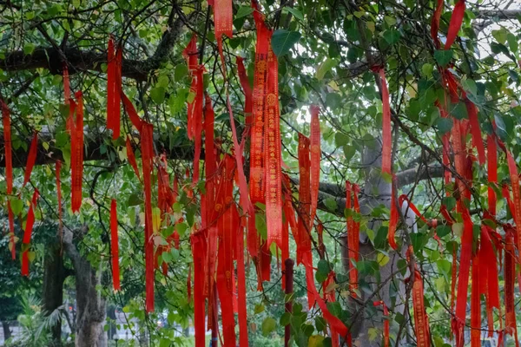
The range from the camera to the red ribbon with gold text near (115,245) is 3.49 metres.
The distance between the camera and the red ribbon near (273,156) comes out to 2.15 metres.
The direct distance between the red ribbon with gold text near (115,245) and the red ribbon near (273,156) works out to 1.51 metres.
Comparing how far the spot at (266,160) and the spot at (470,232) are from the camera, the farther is the spot at (470,232).
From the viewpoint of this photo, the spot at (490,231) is 2.70 metres away.
